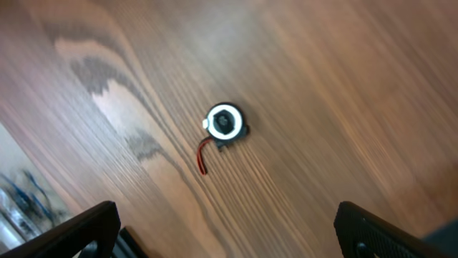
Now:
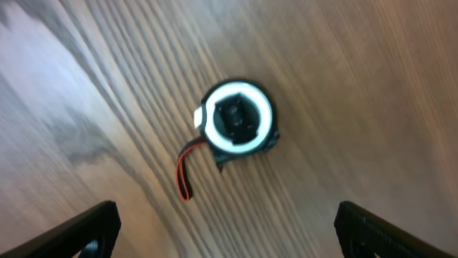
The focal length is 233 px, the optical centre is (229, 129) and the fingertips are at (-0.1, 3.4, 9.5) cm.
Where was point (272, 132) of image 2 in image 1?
[242, 126]
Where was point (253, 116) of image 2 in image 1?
[232, 119]
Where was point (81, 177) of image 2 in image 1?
[144, 168]
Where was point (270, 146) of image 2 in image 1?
[244, 135]
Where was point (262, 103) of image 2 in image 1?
[235, 112]
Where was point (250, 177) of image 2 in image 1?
[239, 157]
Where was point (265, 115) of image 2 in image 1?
[237, 118]
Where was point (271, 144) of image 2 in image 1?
[243, 133]
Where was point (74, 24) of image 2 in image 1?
[139, 85]
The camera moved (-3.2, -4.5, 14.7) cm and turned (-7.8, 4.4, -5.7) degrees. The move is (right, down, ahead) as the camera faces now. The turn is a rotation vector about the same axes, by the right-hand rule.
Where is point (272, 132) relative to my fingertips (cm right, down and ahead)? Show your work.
In image 1: (242, 126)
Lens distortion: small
Corrected for the turn = (242, 126) rotated by (7.8, -4.4, 5.7) degrees = (226, 95)
Shift in x = 226 − 272 = -46 px
Pixels from centre = 226 − 229 = -3 px
Depth = (focal length × move right − pixels from centre × move ahead) / shift = (233 × (-3.2) − (-3) × 14.7) / (-46) = (-745.6 − (-44.1)) / (-46) = -701.5 / (-46) = 15.2 cm
Right of the camera = (x − centre x) × depth / focal length = (272 − 229) × 15.2 / 233 = 2.8 cm
Down from the camera = (y − centre y) × depth / focal length = (132 − 129) × 15.2 / 233 = 0.2 cm
Offset = (right, down, depth) − fingertips = (2.8, 0.2, 15.2) − (-0.1, 3.4, 9.5) = (2.9, -3.2, 5.7) cm
Would the fingertips close on that exact spot? no
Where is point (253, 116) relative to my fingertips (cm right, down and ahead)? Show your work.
In image 1: (232, 119)
Lens distortion: small
Corrected for the turn = (232, 119) rotated by (7.8, -4.4, 5.7) degrees = (217, 86)
Shift in x = 217 − 253 = -36 px
Pixels from centre = 217 − 229 = -12 px
Depth = (focal length × move right − pixels from centre × move ahead) / shift = (233 × (-3.2) − (-12) × 14.7) / (-36) = (-745.6 − (-176.4)) / (-36) = -569.2 / (-36) = 15.8 cm
Right of the camera = (x − centre x) × depth / focal length = (253 − 229) × 15.8 / 233 = 1.6 cm
Down from the camera = (y − centre y) × depth / focal length = (116 − 129) × 15.8 / 233 = -0.9 cm
Offset = (right, down, depth) − fingertips = (1.6, -0.9, 15.8) − (-0.1, 3.4, 9.5) = (1.7, -4.3, 6.3) cm
Would the fingertips close on that exact spot? no
